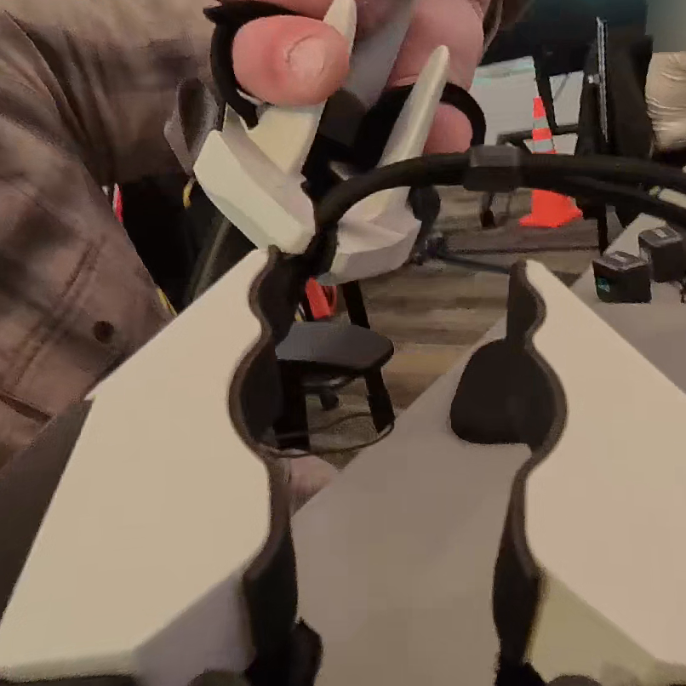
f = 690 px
Depth comparison between the point at x=273, y=54 and the point at x=659, y=563: which is farther?
Answer:
The point at x=273, y=54.
How far do you reckon the point at x=91, y=603 is from the point at x=205, y=58?
Answer:
Approximately 45.3 centimetres.
i need the depth for the point at x=91, y=603
Answer:
Approximately 7.0 centimetres.
Find the real distance, not the image one, between the point at x=535, y=34 and the point at x=659, y=563.
Answer:
Approximately 413.0 centimetres.
distance from camera to the point at x=53, y=201?
Answer:
Approximately 42.0 centimetres.
Which of the point at x=194, y=656 and the point at x=205, y=58 is at the front, depth-wise?
Answer:
The point at x=194, y=656.
distance camera the point at x=535, y=34
Answer:
Approximately 367.0 centimetres.
